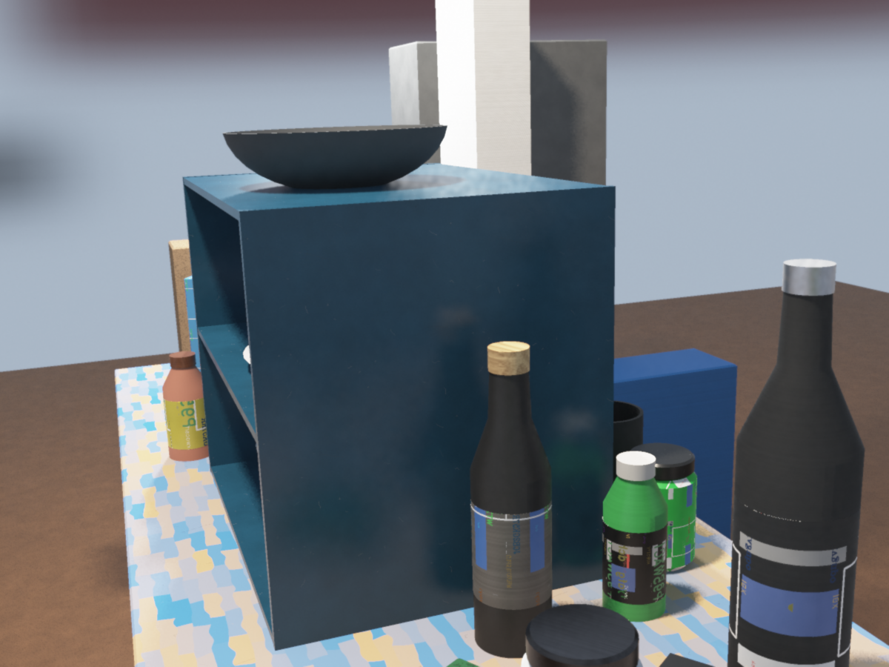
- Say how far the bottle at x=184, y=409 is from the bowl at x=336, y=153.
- 479 mm
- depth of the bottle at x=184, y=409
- 1120 mm
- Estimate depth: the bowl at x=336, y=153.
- 762 mm
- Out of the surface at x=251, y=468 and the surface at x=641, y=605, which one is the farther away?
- the surface at x=251, y=468
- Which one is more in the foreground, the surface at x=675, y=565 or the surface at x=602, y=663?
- the surface at x=602, y=663
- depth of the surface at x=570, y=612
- 491 mm
